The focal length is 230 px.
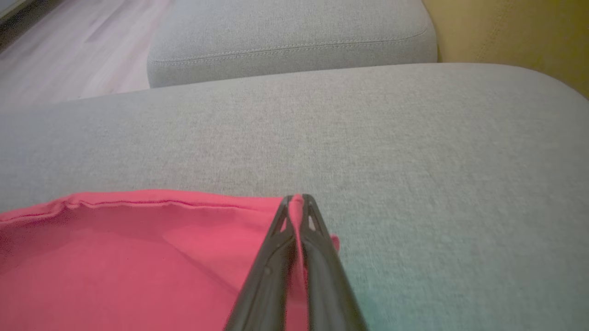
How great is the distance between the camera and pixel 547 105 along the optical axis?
22.0 cm

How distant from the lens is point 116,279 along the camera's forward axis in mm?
153

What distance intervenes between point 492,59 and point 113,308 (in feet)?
1.796

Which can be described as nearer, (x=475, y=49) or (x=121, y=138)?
(x=121, y=138)

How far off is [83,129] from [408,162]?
348 millimetres

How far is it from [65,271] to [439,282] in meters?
0.261

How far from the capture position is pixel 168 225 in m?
0.162

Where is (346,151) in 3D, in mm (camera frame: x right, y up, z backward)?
(44, 28, -196)

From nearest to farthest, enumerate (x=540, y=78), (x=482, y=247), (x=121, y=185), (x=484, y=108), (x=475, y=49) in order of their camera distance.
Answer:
(x=482, y=247) → (x=121, y=185) → (x=484, y=108) → (x=540, y=78) → (x=475, y=49)

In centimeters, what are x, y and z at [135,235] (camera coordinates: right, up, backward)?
(-11.8, -3.8, -16.6)

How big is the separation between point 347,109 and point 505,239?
0.164 meters

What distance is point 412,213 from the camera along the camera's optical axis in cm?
16.3

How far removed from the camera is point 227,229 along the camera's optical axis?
0.148m

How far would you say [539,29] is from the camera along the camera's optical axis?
28.9 centimetres

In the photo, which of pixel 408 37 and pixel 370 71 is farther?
pixel 408 37

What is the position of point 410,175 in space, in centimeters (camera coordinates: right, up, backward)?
(9.2, 0.7, -18.0)

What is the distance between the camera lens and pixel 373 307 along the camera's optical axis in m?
0.136

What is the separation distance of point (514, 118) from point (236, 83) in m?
0.297

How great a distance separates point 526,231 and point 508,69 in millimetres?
234

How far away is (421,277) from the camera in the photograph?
5.59 inches

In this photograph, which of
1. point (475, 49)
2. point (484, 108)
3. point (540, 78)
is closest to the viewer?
point (484, 108)

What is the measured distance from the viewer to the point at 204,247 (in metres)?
0.152
